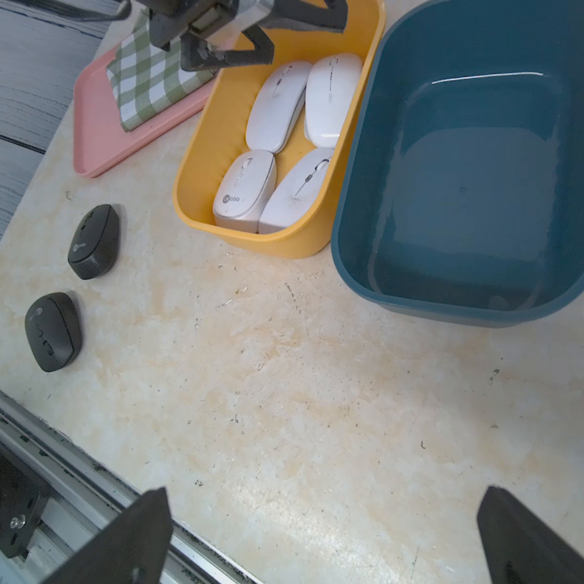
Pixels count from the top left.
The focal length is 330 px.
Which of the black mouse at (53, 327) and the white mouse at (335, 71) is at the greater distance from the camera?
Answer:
the black mouse
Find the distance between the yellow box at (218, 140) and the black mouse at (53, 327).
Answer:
roughly 0.269 meters
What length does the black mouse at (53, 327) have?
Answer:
roughly 0.082 meters
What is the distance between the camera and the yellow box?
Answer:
roughly 0.334 meters
